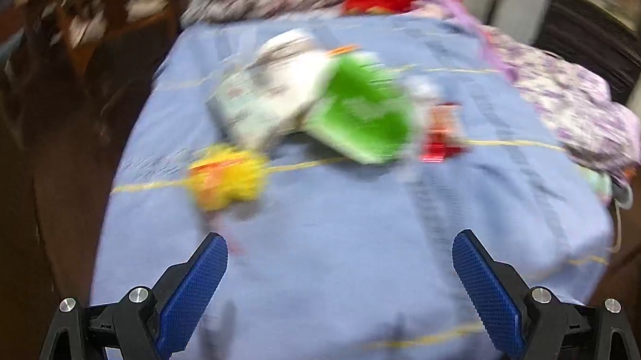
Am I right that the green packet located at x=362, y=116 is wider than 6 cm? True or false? true
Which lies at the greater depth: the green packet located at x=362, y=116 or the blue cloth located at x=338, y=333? the green packet
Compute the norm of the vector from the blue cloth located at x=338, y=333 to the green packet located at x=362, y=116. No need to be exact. 0.15 m
